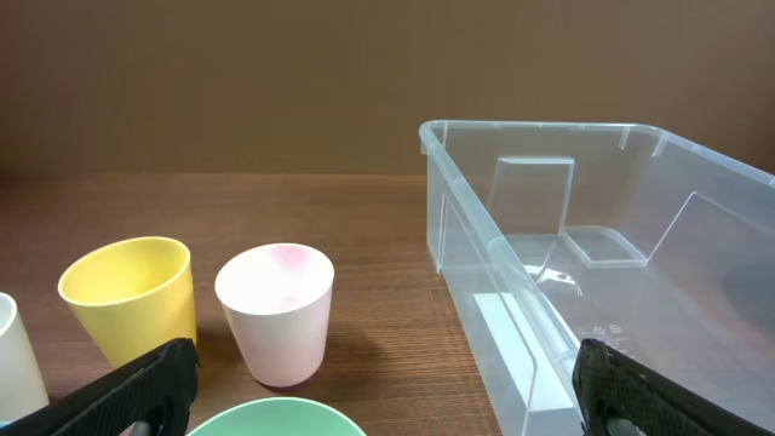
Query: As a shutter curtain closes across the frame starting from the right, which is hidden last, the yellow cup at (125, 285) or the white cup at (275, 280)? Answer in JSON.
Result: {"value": "the yellow cup"}
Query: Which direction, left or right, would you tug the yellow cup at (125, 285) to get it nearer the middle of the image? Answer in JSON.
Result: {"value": "right"}
